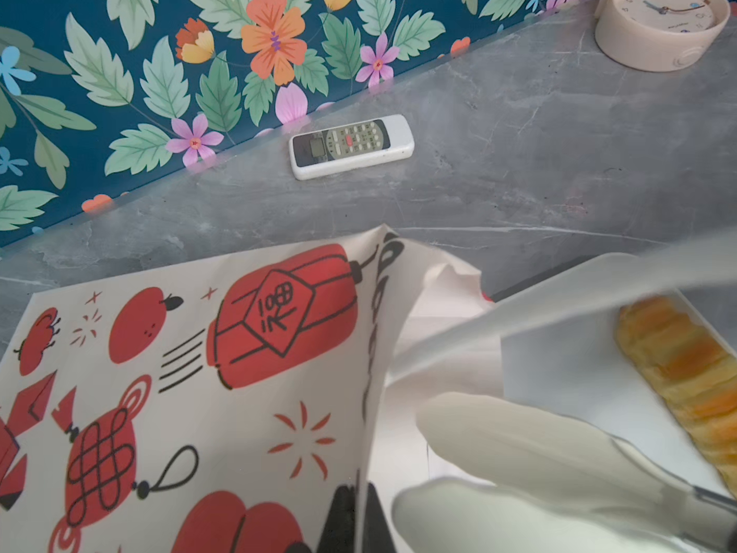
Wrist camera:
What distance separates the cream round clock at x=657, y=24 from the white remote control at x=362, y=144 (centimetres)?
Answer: 37.3
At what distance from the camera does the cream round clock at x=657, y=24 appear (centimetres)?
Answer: 40.4
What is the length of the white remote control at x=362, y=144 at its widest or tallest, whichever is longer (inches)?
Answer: 5.2
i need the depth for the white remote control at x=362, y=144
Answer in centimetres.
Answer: 37.4
